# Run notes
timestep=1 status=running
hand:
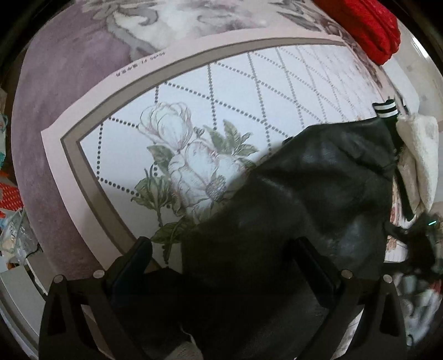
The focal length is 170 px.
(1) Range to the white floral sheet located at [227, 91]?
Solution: Roughly 15.3 centimetres from the viewpoint.
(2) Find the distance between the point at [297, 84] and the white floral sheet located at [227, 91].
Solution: Somewhere around 11.3 centimetres.
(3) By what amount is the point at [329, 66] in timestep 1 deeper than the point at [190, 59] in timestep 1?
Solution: The gap is 8.3 centimetres.
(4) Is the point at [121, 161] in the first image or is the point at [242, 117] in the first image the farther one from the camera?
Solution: My answer is the point at [242, 117] in the first image.
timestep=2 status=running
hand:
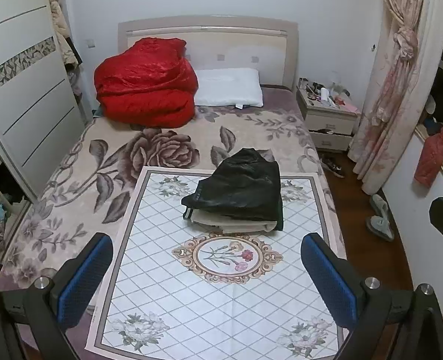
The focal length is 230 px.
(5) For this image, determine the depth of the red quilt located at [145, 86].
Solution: Roughly 116.5 centimetres from the viewpoint.
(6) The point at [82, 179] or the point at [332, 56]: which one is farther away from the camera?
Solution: It would be the point at [332, 56].
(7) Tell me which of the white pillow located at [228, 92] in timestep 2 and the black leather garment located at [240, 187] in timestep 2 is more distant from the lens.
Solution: The white pillow is the farther one.
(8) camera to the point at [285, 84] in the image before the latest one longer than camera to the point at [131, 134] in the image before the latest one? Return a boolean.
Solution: true
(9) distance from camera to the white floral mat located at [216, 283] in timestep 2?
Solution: It's 71.6 centimetres away.
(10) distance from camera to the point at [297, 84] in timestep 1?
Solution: It's roughly 18.5 centimetres from the lens.
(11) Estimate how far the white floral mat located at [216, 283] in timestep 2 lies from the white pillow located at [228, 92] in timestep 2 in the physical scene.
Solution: ~123.8 centimetres
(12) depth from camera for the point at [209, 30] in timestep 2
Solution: It's roughly 144.1 centimetres from the lens.
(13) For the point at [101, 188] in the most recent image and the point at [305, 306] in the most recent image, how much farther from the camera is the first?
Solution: About 32.6 centimetres.
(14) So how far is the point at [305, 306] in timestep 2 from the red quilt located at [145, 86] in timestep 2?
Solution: 130.5 centimetres
